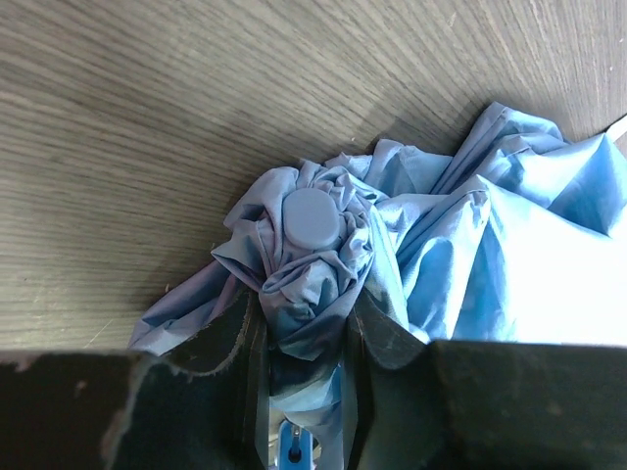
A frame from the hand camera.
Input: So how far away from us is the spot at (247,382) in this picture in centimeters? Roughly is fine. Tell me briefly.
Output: It's about 8 centimetres away.
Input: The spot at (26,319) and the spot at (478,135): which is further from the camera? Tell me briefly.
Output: That would be the spot at (478,135).
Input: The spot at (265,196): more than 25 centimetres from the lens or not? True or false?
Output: False
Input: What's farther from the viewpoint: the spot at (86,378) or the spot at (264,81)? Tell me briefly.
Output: The farther one is the spot at (264,81).
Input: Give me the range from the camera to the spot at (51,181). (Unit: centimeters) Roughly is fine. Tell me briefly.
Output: The spot at (51,181) sits about 9 centimetres away.
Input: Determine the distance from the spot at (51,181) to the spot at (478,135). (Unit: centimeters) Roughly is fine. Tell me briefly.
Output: ~16 centimetres
